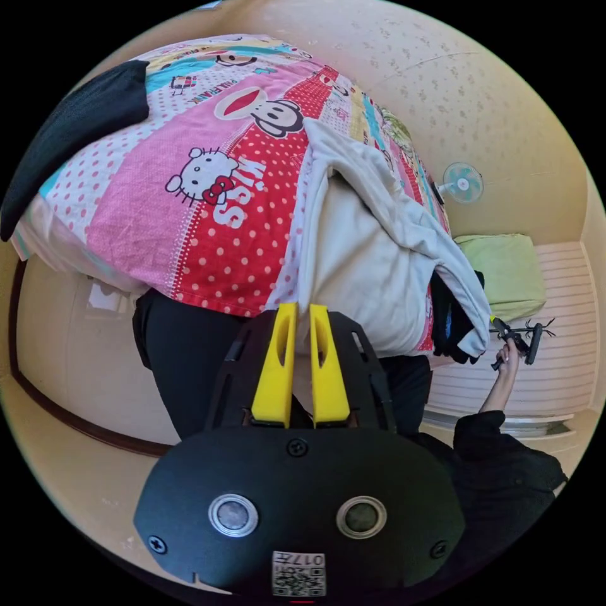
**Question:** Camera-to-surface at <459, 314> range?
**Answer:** 51.9 centimeters

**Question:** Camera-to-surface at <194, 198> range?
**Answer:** 14.2 centimeters

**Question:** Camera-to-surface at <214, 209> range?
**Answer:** 15.6 centimeters

